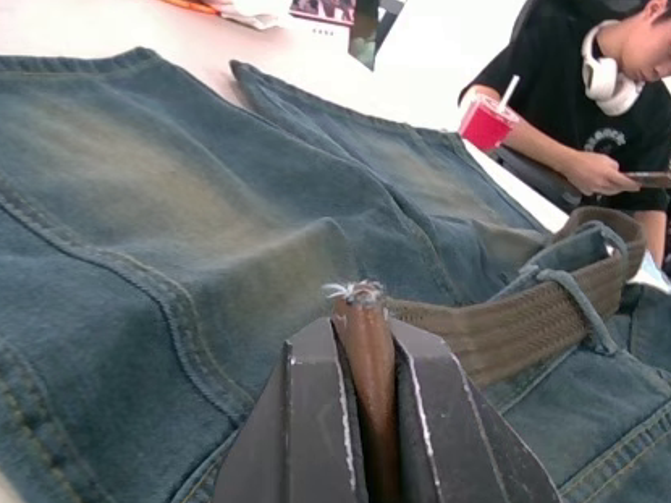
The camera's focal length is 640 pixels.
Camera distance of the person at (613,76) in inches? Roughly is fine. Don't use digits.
Fifty-five inches
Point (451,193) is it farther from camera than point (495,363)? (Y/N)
Y
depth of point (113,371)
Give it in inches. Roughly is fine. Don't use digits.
Seven inches
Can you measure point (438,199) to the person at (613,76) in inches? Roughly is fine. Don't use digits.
Forty-three inches
